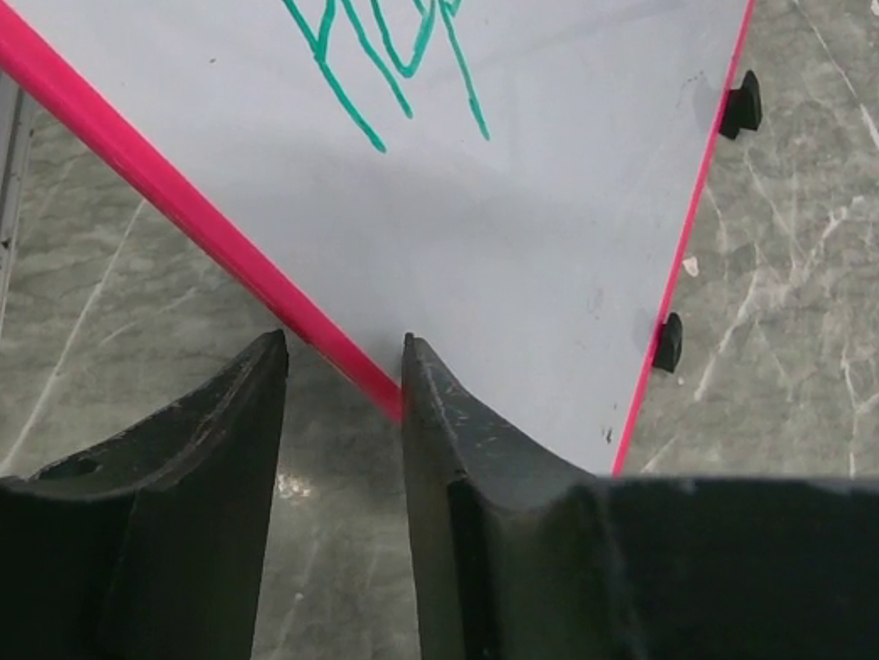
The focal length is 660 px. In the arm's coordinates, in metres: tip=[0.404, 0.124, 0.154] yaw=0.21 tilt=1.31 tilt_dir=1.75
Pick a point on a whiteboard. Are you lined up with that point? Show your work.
Whiteboard: pixel (417, 91)
Going straight down, the gripper lands at: (342, 352)
Gap right in the image ≈ 0.014 m
Gap up in the image ≈ 0.054 m
Image right, in the arm's axes = (cos(yaw), sin(yaw)) = (cos(0.21), sin(0.21)) = (0.978, 0.208)
Image up, in the arm's axes = (-sin(yaw), cos(yaw)) = (-0.208, 0.978)
Move = gap right · image right + gap up · image up = 0.014 · (0.978, 0.208) + 0.054 · (-0.208, 0.978) = (0.002, 0.056) m
Target = tip + move = (0.404, 0.124) + (0.002, 0.056) = (0.406, 0.180) m
Length of the move = √(0.002² + 0.056²) = 0.056 m
Lined up (within 0.02 m)? 0.056 ≥ 0.02, so no
